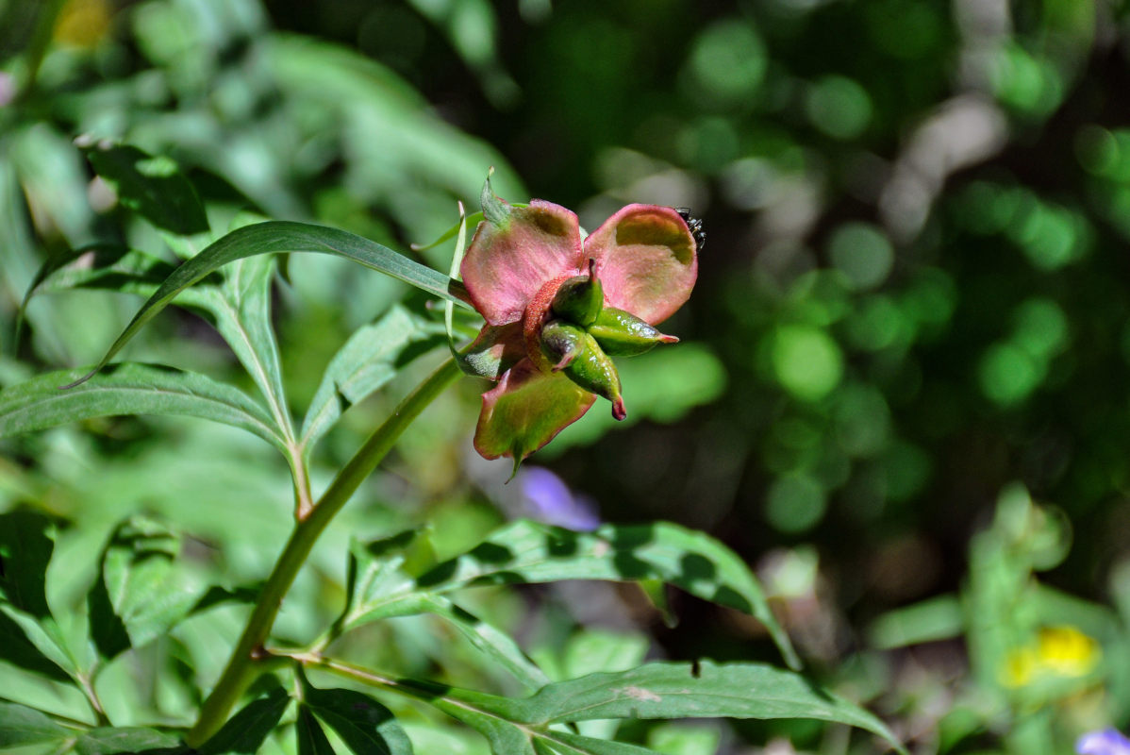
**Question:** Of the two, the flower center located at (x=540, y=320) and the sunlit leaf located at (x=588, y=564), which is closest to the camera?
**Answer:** The flower center, it seems.

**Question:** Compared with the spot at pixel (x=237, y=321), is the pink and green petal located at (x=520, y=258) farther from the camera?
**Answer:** No.

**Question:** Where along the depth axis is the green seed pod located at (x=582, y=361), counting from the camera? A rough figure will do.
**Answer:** I'd say 23 cm.

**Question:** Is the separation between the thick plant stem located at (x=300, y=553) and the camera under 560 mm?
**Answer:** Yes.

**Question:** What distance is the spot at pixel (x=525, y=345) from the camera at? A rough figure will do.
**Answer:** Its depth is about 24 cm.

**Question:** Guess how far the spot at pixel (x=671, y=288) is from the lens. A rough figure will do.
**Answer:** Close to 26 cm.

